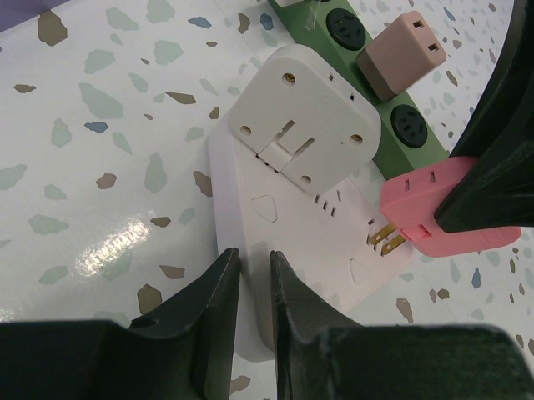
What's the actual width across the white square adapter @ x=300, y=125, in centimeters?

6.3 cm

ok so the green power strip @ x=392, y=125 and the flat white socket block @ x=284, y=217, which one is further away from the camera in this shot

The green power strip

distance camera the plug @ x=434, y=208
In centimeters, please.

16.1 cm

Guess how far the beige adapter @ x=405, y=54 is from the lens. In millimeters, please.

209 mm

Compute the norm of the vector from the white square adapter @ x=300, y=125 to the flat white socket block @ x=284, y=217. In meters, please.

0.047 m

